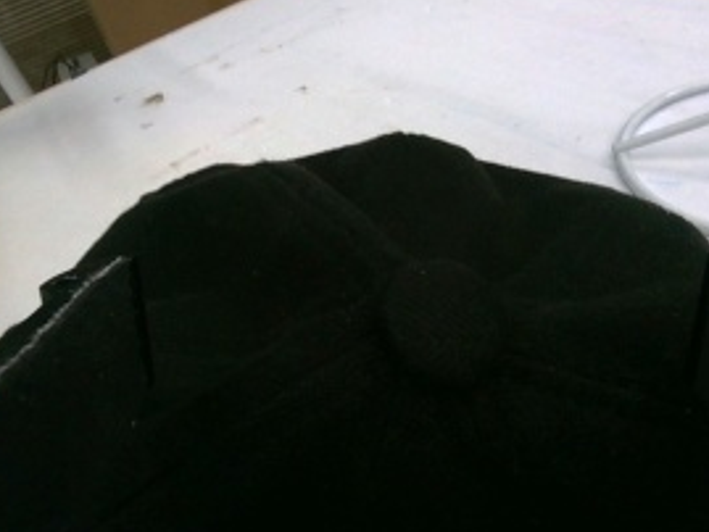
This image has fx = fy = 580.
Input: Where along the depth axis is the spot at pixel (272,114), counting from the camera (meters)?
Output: That's 0.424 meters.
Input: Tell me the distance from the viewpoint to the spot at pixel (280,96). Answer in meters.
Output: Approximately 0.445 meters.
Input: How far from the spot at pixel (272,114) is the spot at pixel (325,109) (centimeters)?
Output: Around 4.3 centimeters.
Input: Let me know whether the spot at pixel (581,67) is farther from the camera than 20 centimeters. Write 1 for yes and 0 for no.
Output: 1
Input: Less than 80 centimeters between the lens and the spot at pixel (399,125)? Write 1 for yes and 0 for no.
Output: 1
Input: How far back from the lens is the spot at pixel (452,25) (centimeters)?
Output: Approximately 46.7 centimeters.
